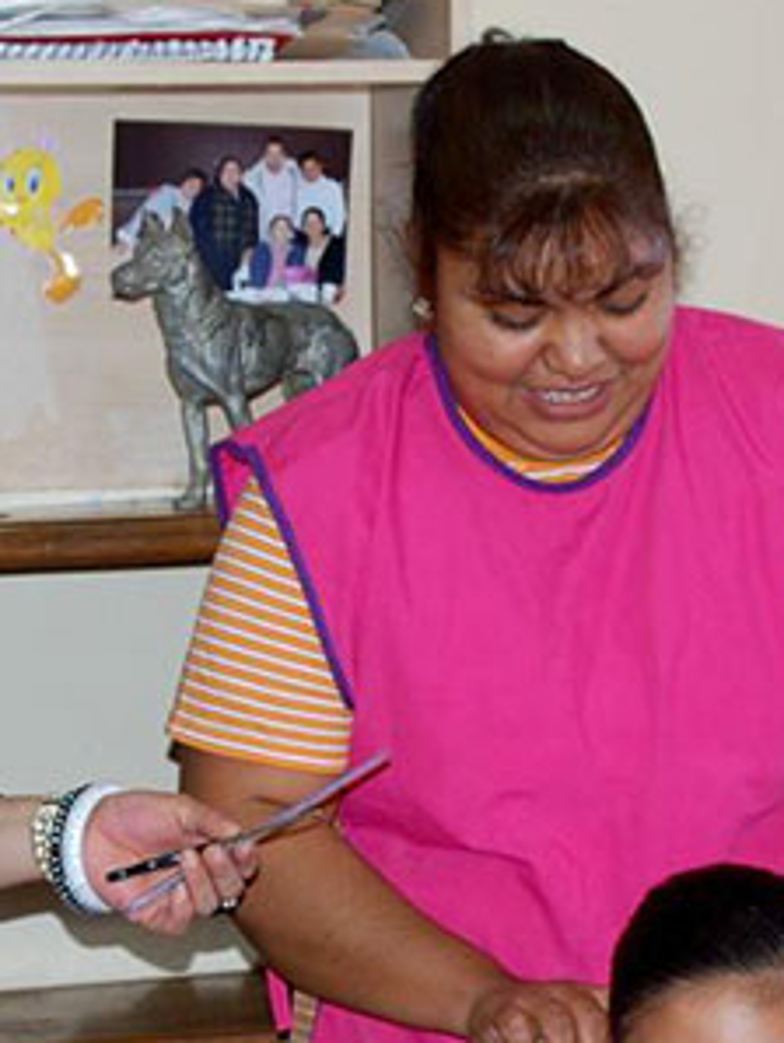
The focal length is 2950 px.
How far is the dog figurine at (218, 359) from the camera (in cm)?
264.1
